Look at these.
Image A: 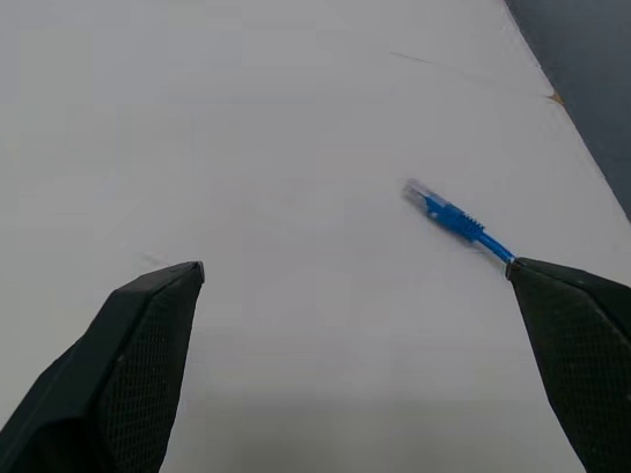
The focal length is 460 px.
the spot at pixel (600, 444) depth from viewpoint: 71 millimeters
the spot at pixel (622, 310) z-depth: 71 millimeters
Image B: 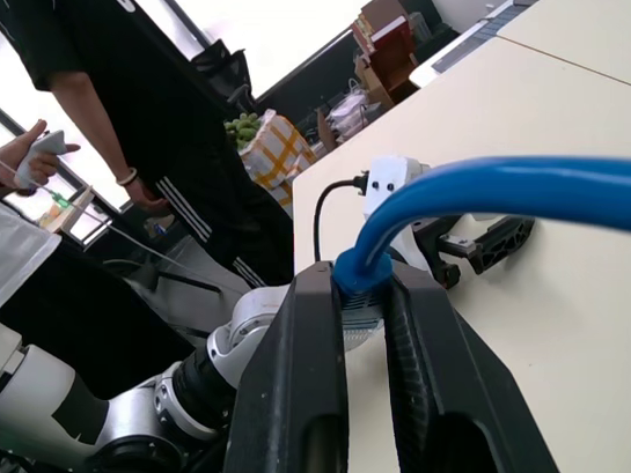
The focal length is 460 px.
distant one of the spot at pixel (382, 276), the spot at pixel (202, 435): the spot at pixel (202, 435)
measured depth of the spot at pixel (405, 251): 327 millimeters
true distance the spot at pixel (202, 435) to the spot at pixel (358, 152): 502 millimeters
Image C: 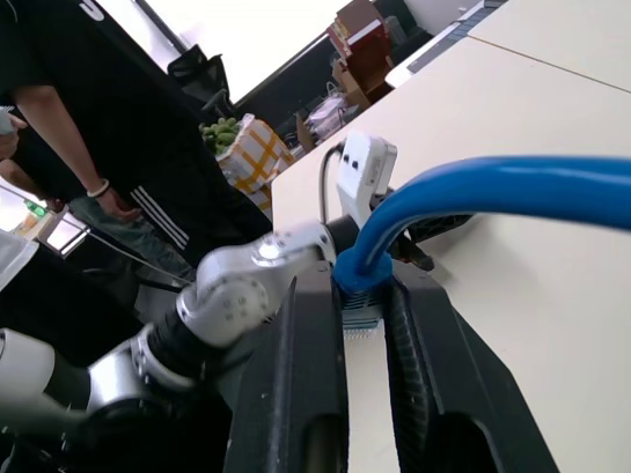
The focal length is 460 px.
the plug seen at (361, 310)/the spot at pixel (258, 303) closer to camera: the plug seen at (361, 310)
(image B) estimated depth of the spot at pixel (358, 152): 730 millimeters
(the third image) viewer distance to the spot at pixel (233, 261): 325 millimeters
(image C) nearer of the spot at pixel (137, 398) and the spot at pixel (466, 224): the spot at pixel (137, 398)
